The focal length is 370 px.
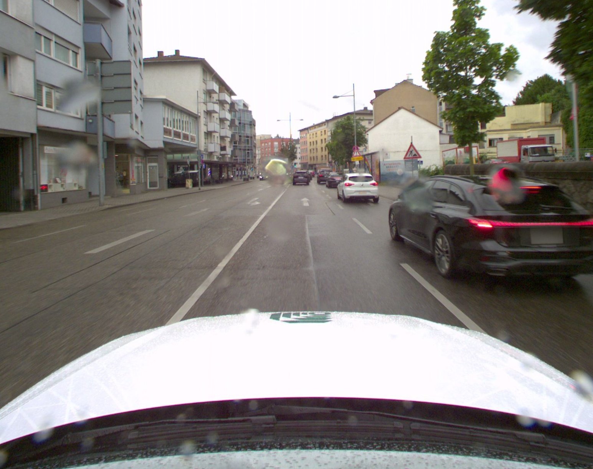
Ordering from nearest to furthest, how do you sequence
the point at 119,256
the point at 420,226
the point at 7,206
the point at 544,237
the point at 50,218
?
the point at 544,237, the point at 420,226, the point at 119,256, the point at 50,218, the point at 7,206

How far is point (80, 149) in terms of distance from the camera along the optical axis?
21152 millimetres

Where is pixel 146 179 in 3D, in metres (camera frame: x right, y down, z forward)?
(-14.41, -5.27, 35.27)

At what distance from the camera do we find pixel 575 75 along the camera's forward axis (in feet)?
20.0

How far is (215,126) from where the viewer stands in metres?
49.1

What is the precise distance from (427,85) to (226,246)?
8795 mm

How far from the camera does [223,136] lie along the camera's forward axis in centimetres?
5661

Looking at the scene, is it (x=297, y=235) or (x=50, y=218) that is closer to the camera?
(x=297, y=235)

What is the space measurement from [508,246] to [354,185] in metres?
13.2

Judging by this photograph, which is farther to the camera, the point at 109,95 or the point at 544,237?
the point at 109,95

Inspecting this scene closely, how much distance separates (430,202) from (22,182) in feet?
61.9

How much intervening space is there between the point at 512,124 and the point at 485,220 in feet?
233

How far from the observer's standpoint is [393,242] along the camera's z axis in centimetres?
812

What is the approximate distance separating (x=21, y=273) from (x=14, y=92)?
14.4 meters

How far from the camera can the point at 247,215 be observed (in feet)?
43.1

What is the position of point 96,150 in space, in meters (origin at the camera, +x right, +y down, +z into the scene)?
(-13.57, -5.63, 24.59)

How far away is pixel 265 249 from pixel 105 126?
19.8 m

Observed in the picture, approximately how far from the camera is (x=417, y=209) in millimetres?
6444

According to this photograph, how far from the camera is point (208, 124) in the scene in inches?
1922

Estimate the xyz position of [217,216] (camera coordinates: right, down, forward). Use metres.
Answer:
(-2.81, -0.69, 13.24)

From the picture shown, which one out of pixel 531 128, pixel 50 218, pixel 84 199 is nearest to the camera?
pixel 50 218

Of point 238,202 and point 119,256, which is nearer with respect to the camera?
point 119,256

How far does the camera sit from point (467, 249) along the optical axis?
15.9ft
